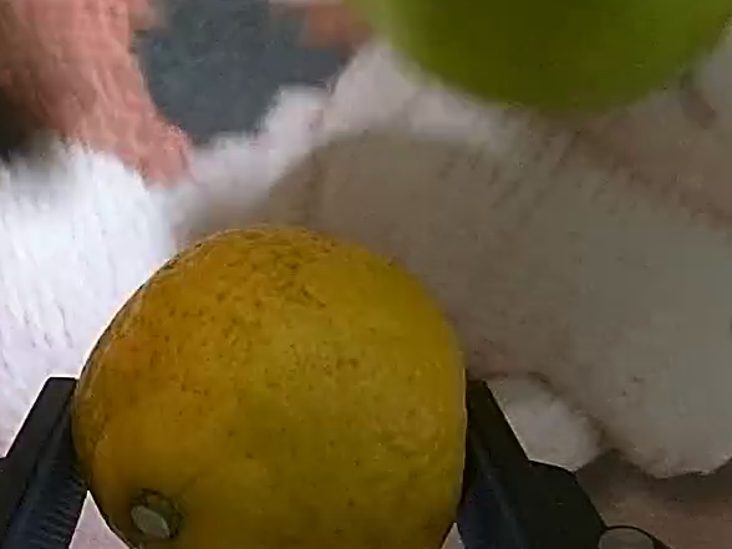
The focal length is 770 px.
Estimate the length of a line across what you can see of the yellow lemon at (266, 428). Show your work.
Real size ≈ 5.1 cm
Opposite edges: (74, 428), (466, 428)
Size in pixels = 466 - 74 = 392 px
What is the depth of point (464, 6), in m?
0.098
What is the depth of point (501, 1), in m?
0.096
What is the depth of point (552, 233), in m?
0.136
